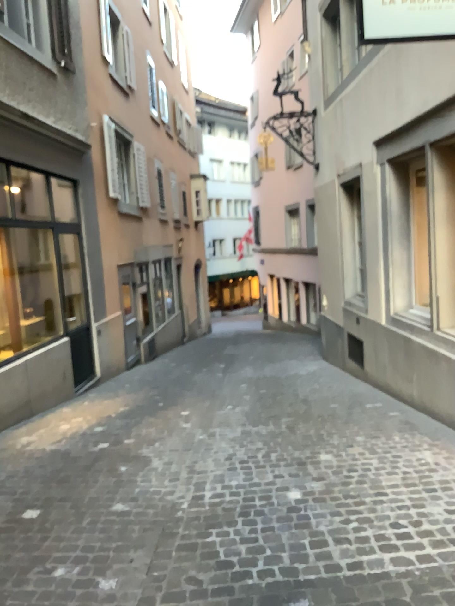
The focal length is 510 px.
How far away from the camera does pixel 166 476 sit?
3.67 m

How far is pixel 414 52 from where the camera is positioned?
4.45 metres

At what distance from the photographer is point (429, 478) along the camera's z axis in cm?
324

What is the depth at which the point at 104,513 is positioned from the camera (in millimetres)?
3109

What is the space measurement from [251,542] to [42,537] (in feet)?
3.82

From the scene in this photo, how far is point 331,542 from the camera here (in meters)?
2.55

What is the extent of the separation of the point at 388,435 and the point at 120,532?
2290 mm

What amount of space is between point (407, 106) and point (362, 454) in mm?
3035

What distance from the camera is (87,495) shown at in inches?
134

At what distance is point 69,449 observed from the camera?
14.6 feet

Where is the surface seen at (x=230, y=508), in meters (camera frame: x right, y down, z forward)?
(0.02, 1.27, 3.05)

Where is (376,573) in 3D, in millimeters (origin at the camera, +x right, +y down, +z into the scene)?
(658, 1212, 2234)

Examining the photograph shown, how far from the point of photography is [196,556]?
253 cm

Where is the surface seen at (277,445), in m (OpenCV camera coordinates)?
(0.42, 1.22, 4.18)

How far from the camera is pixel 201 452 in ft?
13.7
